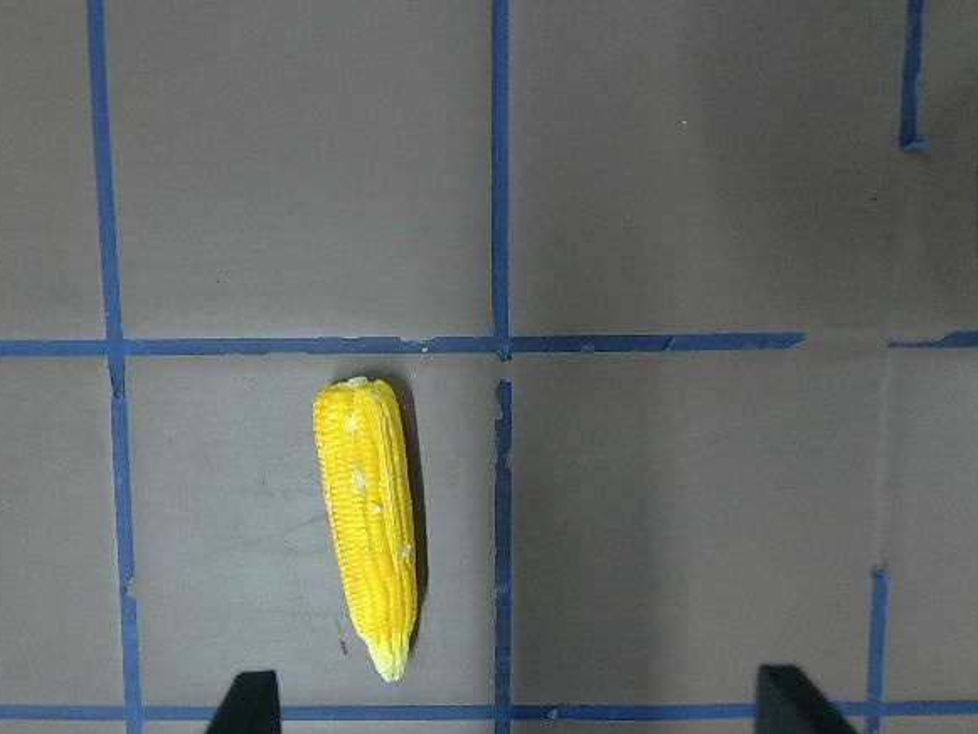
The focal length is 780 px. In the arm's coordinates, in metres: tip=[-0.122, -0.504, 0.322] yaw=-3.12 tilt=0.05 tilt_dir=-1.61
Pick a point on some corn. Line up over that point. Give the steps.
Corn: pixel (357, 413)
Spot straight below the gripper: (473, 463)
Gap right in the image ≈ -0.066 m
Gap up in the image ≈ 0.036 m
Image right, in the arm's axes = (cos(yaw), sin(yaw)) = (cos(-3.12), sin(-3.12)) = (-1.000, -0.022)
Image up, in the arm's axes = (-sin(yaw), cos(yaw)) = (0.022, -1.000)
Move = gap right × image right + gap up × image up = -0.066 × (-1.000, -0.022) + 0.036 × (0.022, -1.000) = (0.067, -0.035) m
Goal = tip + move = (-0.122, -0.504) + (0.067, -0.035) = (-0.055, -0.539) m
Distance to move = √(0.067² + (-0.035)²) = 0.076 m
Lined up already (within 0.02 m)? 0.076 ≥ 0.02, so no
